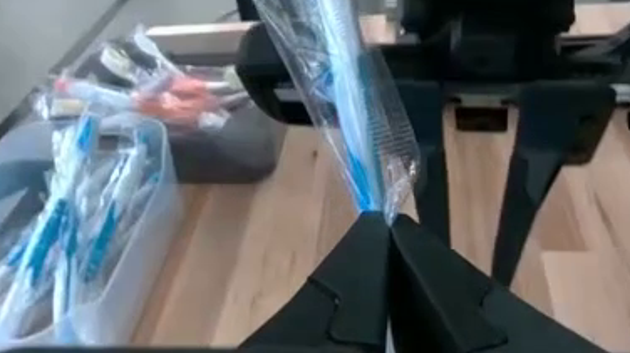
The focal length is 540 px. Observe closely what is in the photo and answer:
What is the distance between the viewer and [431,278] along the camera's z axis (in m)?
0.077

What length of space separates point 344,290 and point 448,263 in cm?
1.8

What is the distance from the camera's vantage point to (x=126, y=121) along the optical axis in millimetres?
433

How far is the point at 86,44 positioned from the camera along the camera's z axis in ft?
9.025

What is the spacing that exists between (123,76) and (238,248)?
19.8cm

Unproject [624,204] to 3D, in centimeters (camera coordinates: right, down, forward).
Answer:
(23.7, 2.2, 40.5)

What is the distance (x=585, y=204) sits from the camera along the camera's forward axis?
16.17 inches

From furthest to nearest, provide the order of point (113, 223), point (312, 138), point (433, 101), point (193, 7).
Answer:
point (193, 7) → point (312, 138) → point (113, 223) → point (433, 101)

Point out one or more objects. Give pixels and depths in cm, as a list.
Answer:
- wrapped blue toothbrush (332, 47): 11.7 cm

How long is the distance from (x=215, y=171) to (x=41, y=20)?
3.063 metres

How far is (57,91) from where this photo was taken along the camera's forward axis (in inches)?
18.09

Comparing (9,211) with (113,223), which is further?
(9,211)

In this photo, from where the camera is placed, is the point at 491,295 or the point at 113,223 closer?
the point at 491,295

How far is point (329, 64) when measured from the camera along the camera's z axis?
117 millimetres

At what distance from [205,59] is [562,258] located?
0.353 m

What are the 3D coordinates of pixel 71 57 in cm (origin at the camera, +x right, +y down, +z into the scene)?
(-118.3, -58.1, 265.8)

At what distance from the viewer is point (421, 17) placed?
0.193 metres

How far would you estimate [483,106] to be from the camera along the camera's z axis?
20.8cm
